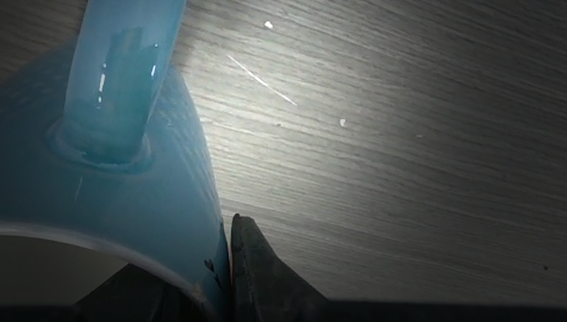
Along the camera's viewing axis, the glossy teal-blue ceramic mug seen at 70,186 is 85 mm out.
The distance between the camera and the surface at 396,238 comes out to 273 mm.
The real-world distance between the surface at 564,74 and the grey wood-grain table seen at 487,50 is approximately 38 mm.
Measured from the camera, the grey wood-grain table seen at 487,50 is 219 mm away.
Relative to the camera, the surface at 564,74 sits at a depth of 231 mm.
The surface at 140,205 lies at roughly 90 mm from the camera.
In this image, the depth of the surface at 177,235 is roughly 94 mm.
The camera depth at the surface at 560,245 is 294 mm.
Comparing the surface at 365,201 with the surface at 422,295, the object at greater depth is the surface at 422,295.
